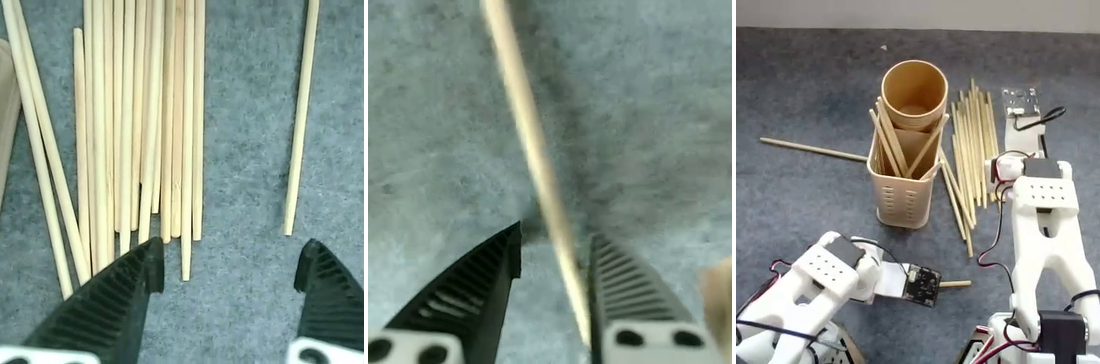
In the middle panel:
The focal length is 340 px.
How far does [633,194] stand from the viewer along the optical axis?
0.11 metres

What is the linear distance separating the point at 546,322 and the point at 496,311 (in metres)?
0.04

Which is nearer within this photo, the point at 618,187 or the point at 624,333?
the point at 624,333

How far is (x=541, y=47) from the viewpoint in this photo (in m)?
0.10

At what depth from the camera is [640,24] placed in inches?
3.73

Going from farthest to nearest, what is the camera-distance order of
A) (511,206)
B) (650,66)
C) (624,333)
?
1. (511,206)
2. (650,66)
3. (624,333)

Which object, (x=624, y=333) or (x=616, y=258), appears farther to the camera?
(x=616, y=258)

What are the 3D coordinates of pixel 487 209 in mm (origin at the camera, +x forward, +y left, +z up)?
(121, 22, -10)

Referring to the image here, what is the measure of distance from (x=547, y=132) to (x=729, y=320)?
99 millimetres

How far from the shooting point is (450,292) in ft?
0.30

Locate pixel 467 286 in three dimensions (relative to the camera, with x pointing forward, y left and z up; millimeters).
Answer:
(96, 23, -29)

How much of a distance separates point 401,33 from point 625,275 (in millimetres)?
96

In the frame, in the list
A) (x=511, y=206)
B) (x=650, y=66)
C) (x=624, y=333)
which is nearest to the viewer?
(x=624, y=333)

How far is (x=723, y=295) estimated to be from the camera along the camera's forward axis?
5.00 inches

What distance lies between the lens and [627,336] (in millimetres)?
77

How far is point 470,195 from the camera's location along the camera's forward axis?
0.12m

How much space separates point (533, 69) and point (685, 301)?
99mm

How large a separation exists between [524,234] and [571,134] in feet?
0.13

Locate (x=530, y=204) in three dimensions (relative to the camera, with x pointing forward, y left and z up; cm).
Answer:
(11.9, 0.7, -0.8)

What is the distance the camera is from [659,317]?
0.08 m

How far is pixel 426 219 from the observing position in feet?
0.41

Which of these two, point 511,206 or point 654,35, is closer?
point 654,35

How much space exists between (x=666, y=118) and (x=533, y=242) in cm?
6.2
